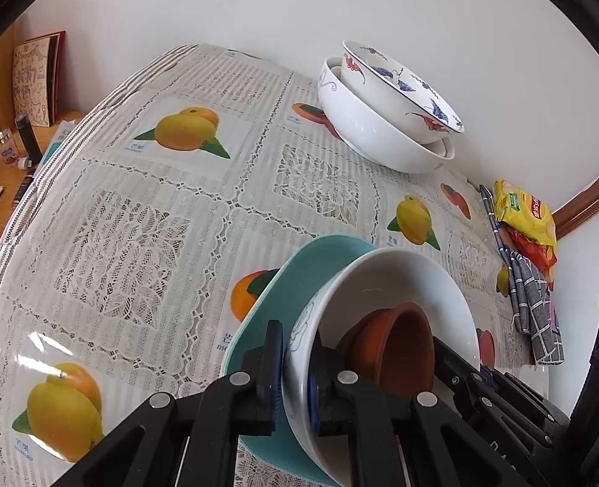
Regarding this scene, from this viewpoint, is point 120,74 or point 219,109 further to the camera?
point 120,74

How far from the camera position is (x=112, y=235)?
13.5cm

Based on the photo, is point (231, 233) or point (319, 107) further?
point (319, 107)

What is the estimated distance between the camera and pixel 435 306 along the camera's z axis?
0.14m

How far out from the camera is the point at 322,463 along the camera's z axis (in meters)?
0.07

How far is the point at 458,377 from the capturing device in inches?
4.32

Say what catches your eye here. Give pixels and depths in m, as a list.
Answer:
- white bowl (400, 281): 0.140 m
- fruit-print tablecloth (127, 244): 0.138 m
- brown clay dish (396, 349): 0.129 m
- teal plate (295, 273): 0.142 m

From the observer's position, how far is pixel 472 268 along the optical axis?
0.29 metres

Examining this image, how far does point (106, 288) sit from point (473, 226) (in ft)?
1.51

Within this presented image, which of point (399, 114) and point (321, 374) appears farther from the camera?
point (399, 114)

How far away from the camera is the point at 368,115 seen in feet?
0.70

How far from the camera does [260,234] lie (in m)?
0.18

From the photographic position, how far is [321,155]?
25.2 cm

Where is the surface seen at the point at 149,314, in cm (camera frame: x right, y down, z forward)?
(-8.6, 3.9, 12.6)

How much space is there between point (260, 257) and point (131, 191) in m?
0.11

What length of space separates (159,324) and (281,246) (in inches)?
3.83

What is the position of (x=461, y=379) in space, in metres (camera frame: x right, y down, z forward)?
(0.090, 0.072, 0.107)

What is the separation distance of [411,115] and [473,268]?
0.710 feet
